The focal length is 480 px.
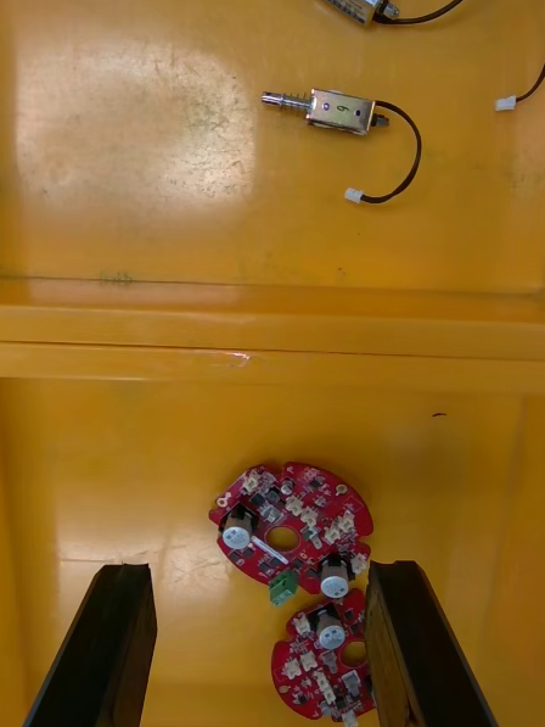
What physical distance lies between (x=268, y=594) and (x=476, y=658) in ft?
0.472

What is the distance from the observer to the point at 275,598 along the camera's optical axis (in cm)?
28.4

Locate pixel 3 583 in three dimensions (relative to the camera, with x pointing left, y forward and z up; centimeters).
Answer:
(16.6, 29.1, -13.6)

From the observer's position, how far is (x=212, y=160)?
0.777 feet

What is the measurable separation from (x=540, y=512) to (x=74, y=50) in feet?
1.092

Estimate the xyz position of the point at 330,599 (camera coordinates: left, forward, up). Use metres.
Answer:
(-0.035, 0.296, -0.145)

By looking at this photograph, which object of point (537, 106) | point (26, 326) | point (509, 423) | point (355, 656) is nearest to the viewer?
point (26, 326)

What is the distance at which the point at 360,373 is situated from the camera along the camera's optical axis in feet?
0.649

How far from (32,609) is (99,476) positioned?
0.112 metres

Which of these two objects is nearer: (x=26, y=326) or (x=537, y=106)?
(x=26, y=326)

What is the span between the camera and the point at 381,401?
0.270m

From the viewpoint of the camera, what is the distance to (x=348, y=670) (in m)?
0.308

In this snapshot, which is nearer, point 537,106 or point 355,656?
point 537,106

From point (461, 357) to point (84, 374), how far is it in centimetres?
15.6

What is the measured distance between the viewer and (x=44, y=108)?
9.03 inches

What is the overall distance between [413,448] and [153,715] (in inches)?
10.18

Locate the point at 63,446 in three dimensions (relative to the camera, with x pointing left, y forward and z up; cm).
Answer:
(12.2, 27.8, -4.8)

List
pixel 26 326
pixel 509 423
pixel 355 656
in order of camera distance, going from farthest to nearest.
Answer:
pixel 355 656, pixel 509 423, pixel 26 326

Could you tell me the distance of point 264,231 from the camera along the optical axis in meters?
0.246

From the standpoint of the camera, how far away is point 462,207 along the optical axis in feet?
0.798

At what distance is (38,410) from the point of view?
272 millimetres

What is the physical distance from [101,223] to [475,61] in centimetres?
20.0

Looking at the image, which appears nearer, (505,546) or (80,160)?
(80,160)
